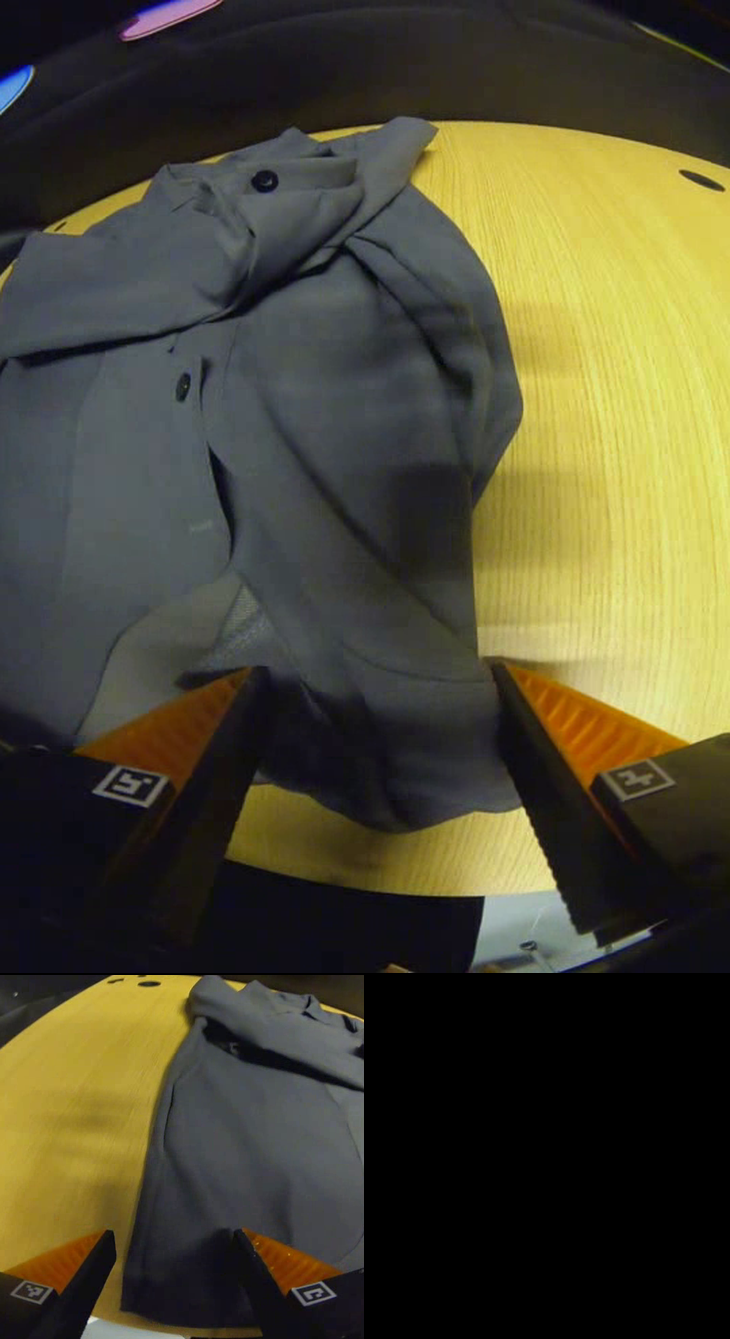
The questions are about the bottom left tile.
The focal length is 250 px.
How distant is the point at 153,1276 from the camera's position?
0.147m

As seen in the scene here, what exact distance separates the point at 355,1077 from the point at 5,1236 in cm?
43.3

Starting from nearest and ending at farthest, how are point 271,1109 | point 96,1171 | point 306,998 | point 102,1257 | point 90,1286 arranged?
point 90,1286
point 102,1257
point 96,1171
point 271,1109
point 306,998

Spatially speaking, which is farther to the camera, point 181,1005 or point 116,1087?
point 181,1005

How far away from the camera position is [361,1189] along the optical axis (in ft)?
0.613

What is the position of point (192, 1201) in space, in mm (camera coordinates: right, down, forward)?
(8, 37, 178)

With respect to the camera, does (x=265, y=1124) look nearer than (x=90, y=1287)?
No

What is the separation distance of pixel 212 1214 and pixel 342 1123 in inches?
7.24

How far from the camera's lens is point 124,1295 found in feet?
0.457

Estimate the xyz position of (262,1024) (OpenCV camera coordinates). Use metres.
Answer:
(0.108, -0.194, 0.267)

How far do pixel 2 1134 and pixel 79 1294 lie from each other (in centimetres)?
20.2

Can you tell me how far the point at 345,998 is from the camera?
0.398 metres

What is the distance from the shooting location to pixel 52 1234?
0.525ft

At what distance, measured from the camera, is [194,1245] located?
16.1 centimetres

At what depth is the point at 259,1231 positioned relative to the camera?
0.170m

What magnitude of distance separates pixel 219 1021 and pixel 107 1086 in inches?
6.94

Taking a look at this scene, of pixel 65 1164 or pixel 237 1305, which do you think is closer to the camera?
pixel 237 1305

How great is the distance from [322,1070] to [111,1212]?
29.5cm

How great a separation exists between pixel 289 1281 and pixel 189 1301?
8.0cm

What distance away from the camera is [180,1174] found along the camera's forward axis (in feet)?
0.618

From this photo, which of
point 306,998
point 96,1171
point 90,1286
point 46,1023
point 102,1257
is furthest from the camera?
point 306,998

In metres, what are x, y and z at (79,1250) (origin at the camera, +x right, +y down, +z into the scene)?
(-0.053, 0.058, 0.114)

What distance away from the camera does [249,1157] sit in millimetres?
201
